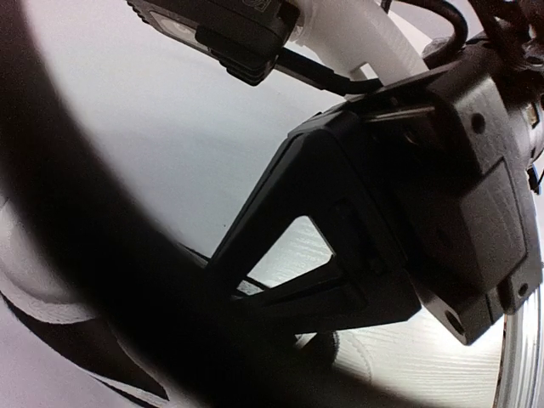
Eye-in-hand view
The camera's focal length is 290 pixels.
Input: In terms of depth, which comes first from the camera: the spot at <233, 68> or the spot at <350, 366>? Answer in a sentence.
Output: The spot at <233, 68> is nearer the lens.
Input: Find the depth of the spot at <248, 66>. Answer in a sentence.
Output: I'd say 3.1 inches.
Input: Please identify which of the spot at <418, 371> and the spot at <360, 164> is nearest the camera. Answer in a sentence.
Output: That's the spot at <360, 164>.
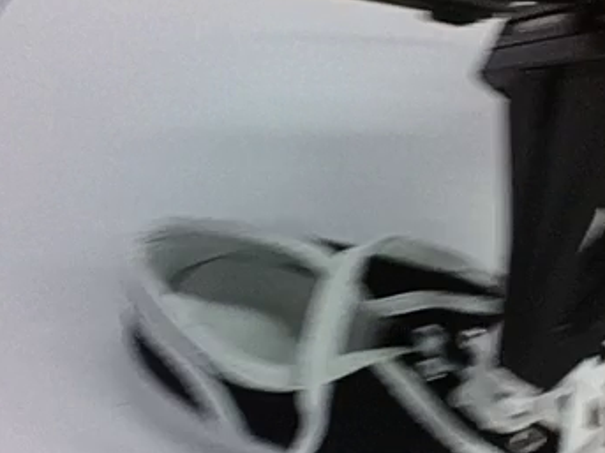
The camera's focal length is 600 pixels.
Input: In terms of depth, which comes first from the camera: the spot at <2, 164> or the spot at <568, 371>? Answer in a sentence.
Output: The spot at <568, 371> is nearer the lens.
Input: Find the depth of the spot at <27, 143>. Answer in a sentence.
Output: I'd say 13.3 inches.
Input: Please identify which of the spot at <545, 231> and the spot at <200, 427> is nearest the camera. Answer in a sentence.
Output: That's the spot at <545, 231>.
